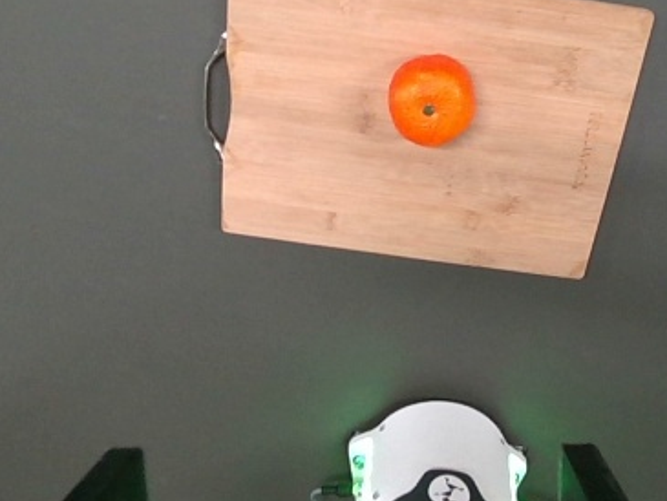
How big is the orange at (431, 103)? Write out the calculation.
True size ≈ 7.1 cm
Edges: (425, 55), (438, 147)
Size in the image = sqrt((438 - 425)^2 + (147 - 55)^2) = 93 px
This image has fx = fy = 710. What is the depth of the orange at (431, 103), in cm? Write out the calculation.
Depth = focal length * true size / size in the image = 710 * 7.1 / 93 = 54.2 cm
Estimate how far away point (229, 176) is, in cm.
61.4
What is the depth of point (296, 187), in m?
0.616
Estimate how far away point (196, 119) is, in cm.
60.7
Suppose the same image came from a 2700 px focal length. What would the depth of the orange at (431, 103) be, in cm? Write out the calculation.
Depth = focal length * true size / size in the image = 2700 * 7.1 / 93 = 206.1 cm
